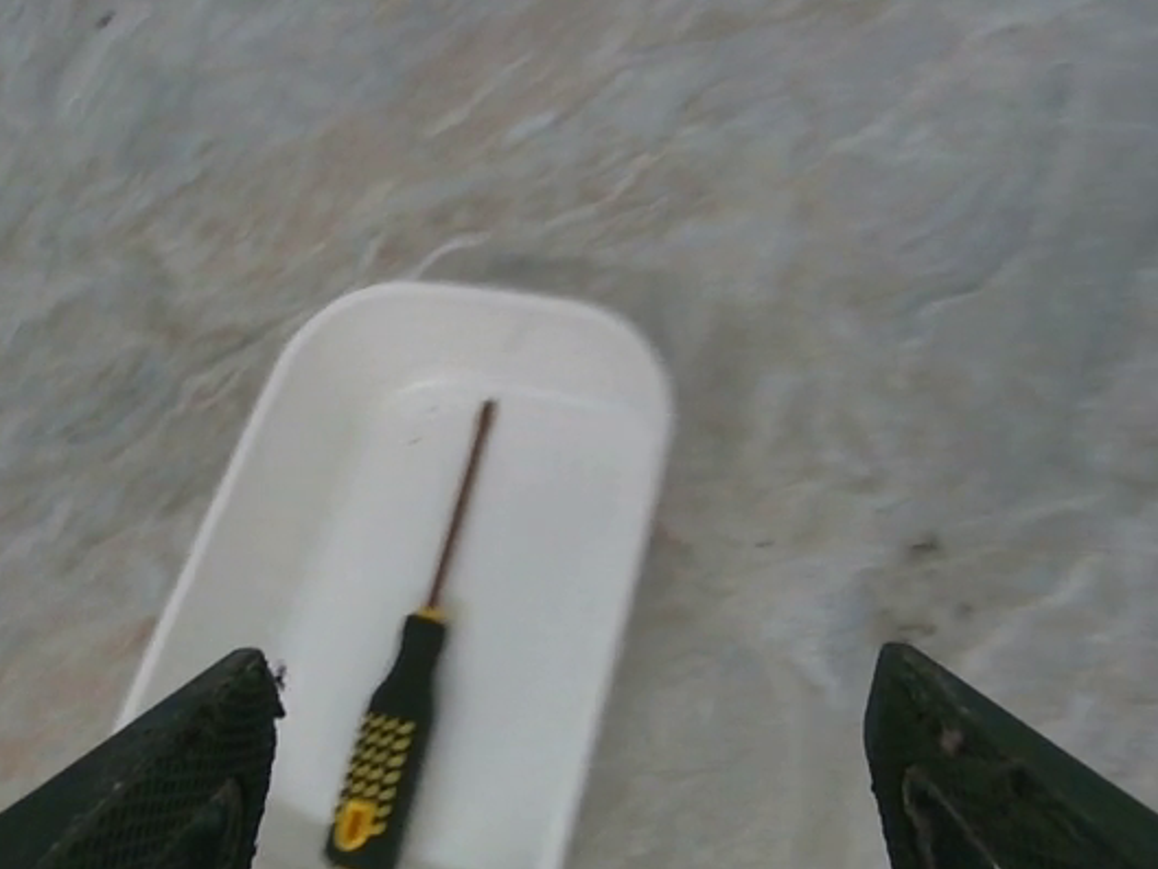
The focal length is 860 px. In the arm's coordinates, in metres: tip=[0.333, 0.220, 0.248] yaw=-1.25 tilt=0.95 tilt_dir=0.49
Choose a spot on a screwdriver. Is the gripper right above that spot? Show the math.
Screwdriver: pixel (377, 789)
Going straight down, the gripper lands at: (732, 780)
Error right in the image ≈ -0.120 m
Error up in the image ≈ -0.002 m
Image right, in the arm's axes = (cos(yaw), sin(yaw)) = (cos(-1.25), sin(-1.25)) = (0.315, -0.949)
Image up, in the arm's axes = (-sin(yaw), cos(yaw)) = (0.949, 0.315)
Move = error right × image right + error up × image up = -0.120 × (0.315, -0.949) + (-0.002) × (0.949, 0.315) = (-0.040, 0.113) m
Target = tip + move = (0.333, 0.220) + (-0.040, 0.113) = (0.293, 0.333) m
Length of the move = √((-0.040)² + 0.113²) = 0.120 m
Lined up (within 0.02 m)? 0.120 ≥ 0.02, so no
